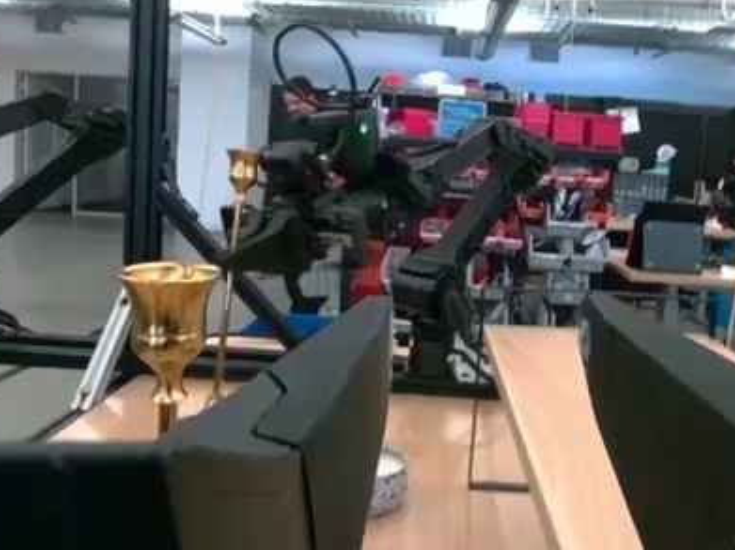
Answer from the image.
Q: Would you say the gold cup seen at column 170, row 305 is less than 230 mm from the gripper's fingertips? Yes or no?
A: Yes
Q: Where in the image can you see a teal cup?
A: I can't answer that: there isn't a teal cup in the photo.
